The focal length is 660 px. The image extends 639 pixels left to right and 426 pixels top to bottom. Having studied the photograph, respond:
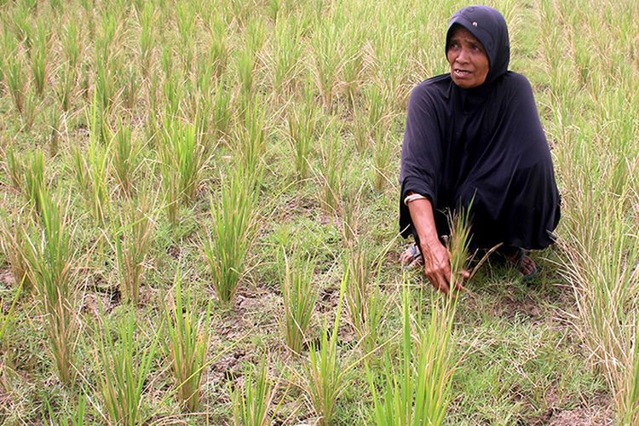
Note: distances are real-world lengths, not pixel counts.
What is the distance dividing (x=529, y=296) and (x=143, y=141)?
78.3 inches

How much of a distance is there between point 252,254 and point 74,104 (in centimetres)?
180

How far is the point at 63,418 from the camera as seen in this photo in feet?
5.00

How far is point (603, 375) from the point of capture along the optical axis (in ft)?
6.73

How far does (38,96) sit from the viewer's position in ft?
12.5

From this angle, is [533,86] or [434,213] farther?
[533,86]

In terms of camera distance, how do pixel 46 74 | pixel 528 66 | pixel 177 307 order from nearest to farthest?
pixel 177 307
pixel 46 74
pixel 528 66

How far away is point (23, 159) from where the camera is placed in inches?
116

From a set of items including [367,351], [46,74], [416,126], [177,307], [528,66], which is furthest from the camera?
[528,66]

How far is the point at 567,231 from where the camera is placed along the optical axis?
270 cm

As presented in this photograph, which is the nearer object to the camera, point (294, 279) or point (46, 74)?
point (294, 279)

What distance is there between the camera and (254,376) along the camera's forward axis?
2047 mm

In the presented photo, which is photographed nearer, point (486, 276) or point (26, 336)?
point (26, 336)

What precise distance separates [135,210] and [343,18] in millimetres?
2909

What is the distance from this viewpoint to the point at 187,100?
137 inches

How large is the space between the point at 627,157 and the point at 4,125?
3.10 meters

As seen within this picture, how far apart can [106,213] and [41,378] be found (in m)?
0.89

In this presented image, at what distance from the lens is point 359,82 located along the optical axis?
424cm

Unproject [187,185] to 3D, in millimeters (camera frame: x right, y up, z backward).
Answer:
(-584, 122, -2914)

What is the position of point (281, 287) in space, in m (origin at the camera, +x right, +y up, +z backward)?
(-0.13, -0.26, -2.33)

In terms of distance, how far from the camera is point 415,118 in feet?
8.38

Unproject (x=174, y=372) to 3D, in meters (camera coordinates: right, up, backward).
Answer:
(-0.43, -0.48, -1.97)

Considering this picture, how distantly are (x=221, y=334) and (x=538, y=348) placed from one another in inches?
41.8
